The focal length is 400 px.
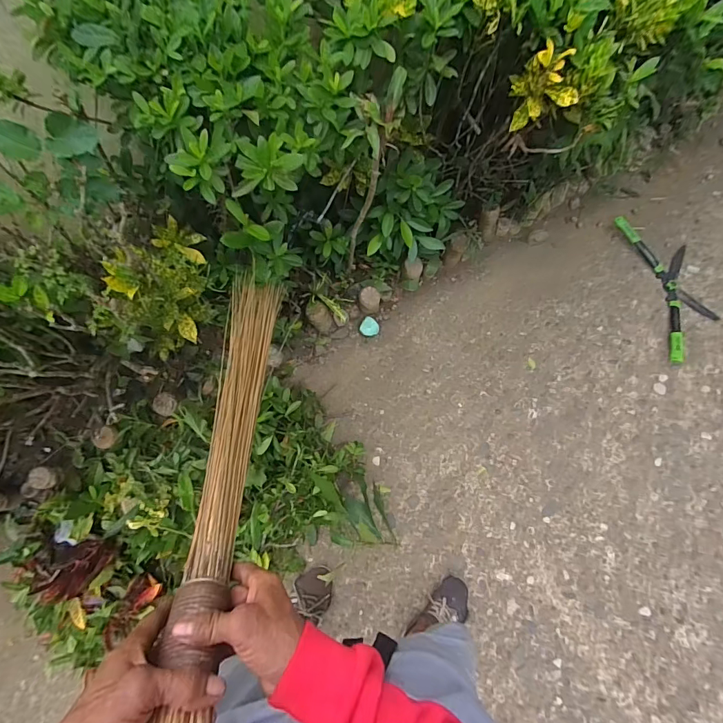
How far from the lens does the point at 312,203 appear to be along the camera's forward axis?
1404mm

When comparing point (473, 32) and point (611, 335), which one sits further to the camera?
point (611, 335)

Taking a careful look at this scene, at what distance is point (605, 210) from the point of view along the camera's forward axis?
1.633m

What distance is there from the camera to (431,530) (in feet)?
4.223

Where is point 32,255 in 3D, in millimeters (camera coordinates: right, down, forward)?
(-530, -170, 637)

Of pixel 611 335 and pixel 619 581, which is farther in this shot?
pixel 611 335

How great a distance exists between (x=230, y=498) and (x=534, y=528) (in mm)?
1137

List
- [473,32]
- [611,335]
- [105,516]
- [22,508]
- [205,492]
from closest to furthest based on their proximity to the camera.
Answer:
[205,492]
[473,32]
[105,516]
[22,508]
[611,335]

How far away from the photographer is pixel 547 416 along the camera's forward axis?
55.26 inches

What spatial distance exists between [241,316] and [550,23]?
0.810 meters

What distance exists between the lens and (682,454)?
1.364 meters

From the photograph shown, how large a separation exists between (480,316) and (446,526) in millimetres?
770

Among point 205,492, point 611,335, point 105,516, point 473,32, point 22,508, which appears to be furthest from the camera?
point 611,335

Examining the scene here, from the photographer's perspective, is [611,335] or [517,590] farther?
[611,335]

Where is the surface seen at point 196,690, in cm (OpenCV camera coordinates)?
(-12.8, 25.5, 30.7)

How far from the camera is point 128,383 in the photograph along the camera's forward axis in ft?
4.376

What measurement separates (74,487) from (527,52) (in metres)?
1.632

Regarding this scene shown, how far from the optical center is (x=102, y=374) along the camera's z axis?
1150 mm

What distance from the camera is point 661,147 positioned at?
5.579ft

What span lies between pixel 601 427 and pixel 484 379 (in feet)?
1.406

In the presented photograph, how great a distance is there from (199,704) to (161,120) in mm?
772

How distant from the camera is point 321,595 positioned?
1.166m

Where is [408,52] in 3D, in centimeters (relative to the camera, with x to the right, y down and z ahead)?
(9.4, -62.7, 80.2)
